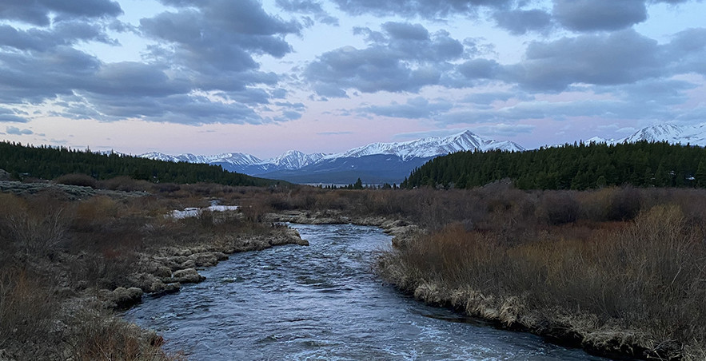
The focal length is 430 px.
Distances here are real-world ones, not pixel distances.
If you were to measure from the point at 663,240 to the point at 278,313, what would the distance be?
11.7 metres

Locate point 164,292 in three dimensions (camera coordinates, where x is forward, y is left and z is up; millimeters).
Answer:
(17031, 7460, -4441)

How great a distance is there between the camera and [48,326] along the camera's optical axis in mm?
9289

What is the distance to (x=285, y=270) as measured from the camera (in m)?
22.3

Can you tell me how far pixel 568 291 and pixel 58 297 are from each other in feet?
46.9

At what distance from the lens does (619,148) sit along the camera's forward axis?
253 ft

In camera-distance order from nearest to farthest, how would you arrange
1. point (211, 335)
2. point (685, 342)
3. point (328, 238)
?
point (685, 342) < point (211, 335) < point (328, 238)

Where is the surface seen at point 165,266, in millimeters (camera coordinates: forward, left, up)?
(20641, 9003, -4118)

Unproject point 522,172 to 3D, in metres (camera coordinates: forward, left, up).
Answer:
(79.31, -31.21, 1.55)

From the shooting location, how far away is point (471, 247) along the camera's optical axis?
16.3 metres

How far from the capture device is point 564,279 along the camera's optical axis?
12508 mm

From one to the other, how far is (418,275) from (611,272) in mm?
7377

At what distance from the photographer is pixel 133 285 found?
54.9 feet

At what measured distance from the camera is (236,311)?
589 inches

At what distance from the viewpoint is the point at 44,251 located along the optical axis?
56.5 ft

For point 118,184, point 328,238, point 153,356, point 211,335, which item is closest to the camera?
point 153,356

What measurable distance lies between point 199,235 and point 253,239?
3685 mm

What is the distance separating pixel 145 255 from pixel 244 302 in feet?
27.4

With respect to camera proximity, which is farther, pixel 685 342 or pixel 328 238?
pixel 328 238

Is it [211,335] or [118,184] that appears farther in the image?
[118,184]

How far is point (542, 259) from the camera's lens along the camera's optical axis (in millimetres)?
14172

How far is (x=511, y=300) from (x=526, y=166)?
71.1 metres

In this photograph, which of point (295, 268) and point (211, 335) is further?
point (295, 268)
